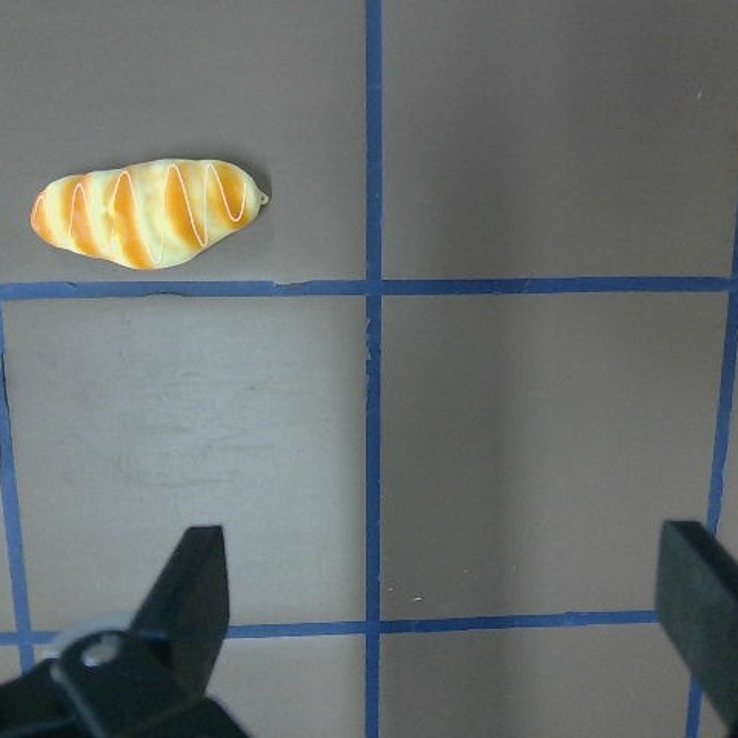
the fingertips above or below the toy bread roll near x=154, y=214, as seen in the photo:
Below.
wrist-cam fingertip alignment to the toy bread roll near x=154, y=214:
Left by 15.2 cm and up by 7.1 cm.
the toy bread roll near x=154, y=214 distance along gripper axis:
26.8 cm.
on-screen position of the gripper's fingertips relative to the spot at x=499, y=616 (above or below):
Above.
